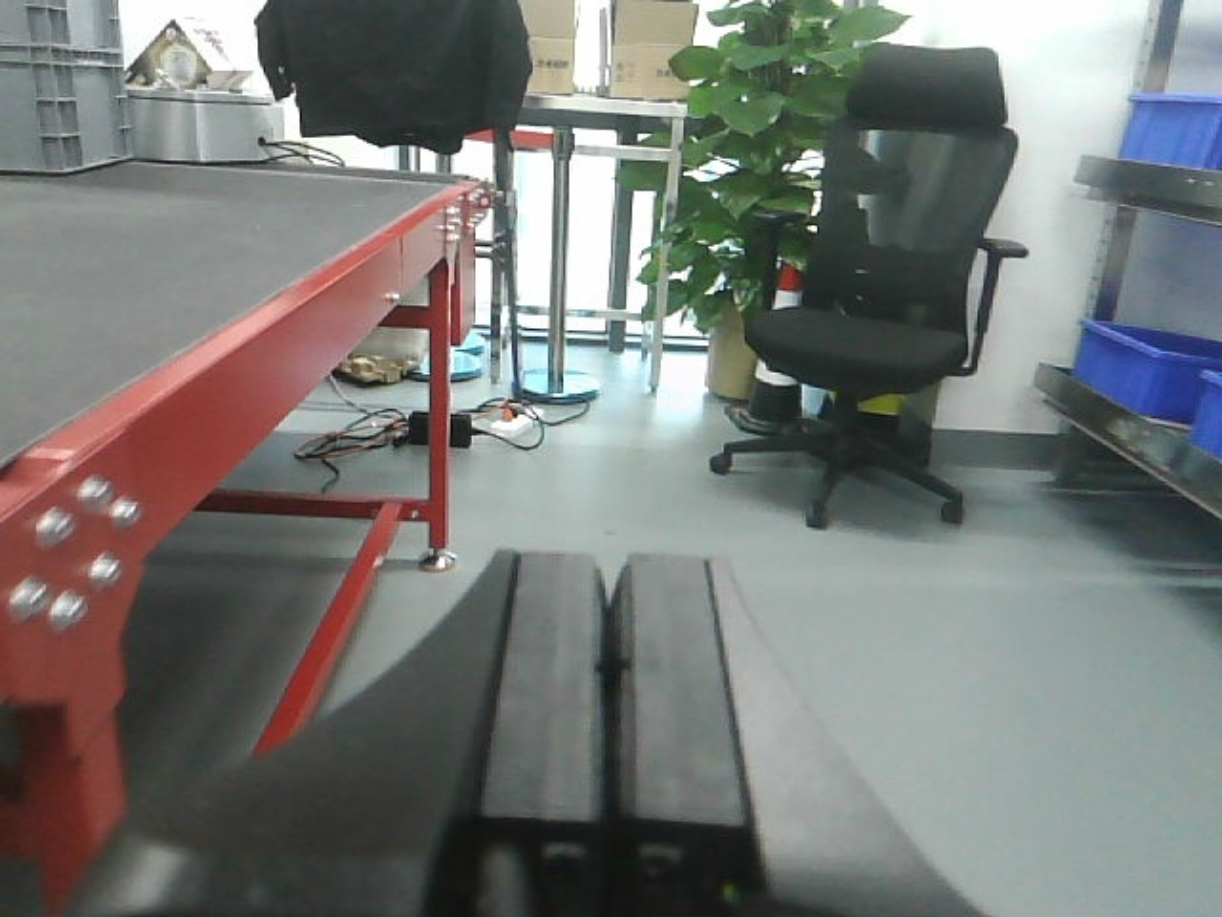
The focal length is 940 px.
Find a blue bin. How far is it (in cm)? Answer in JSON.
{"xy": [1173, 125], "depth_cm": 207.7}
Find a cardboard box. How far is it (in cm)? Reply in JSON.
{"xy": [548, 52], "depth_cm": 290.8}
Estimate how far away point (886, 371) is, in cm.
212.8
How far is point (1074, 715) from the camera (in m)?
1.63
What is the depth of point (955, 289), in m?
2.47
